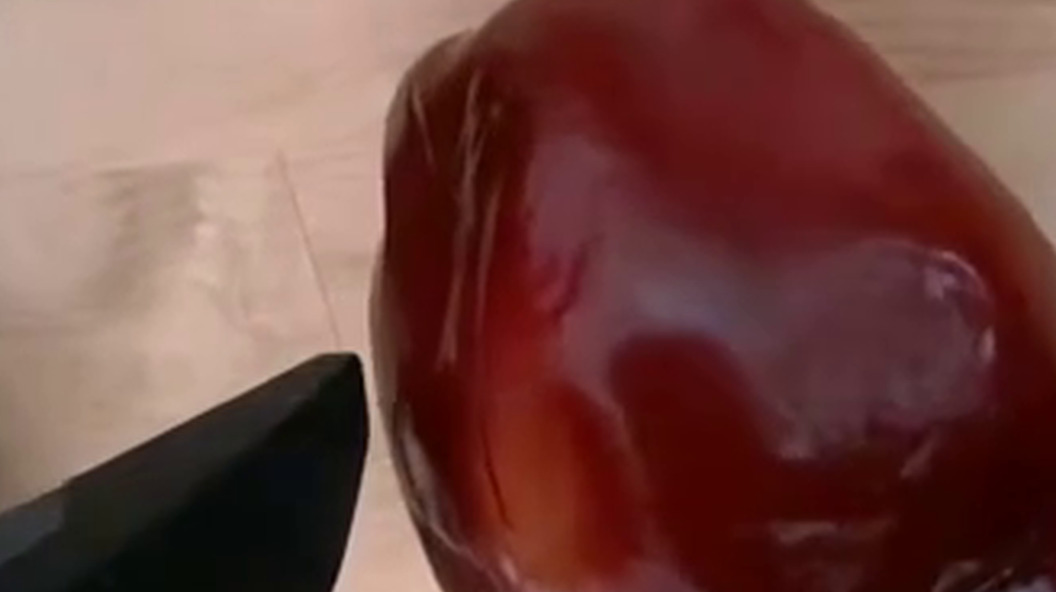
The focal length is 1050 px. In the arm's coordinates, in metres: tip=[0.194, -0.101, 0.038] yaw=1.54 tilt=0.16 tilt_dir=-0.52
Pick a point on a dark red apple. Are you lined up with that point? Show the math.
Dark red apple: pixel (742, 371)
Where the gripper would land: (732, 400)
Offset right in the image: about -0.001 m
Offset up in the image: about 0.018 m
Image right, in the arm's axes = (cos(yaw), sin(yaw)) = (cos(1.54), sin(1.54)) = (0.031, 1.000)
Image up, in the arm's axes = (-sin(yaw), cos(yaw)) = (-1.000, 0.031)
Move = offset right * image right + offset up * image up = -0.001 * (0.031, 1.000) + 0.018 * (-1.000, 0.031) = (-0.018, 0.000) m
New position = tip + move = (0.194, -0.101) + (-0.018, 0.000) = (0.176, -0.101) m
Distance to move = sqrt((-0.018)^2 + 0.000^2) = 0.018 m
Lined up (within 0.02 m)? 0.018 < 0.02, so yes
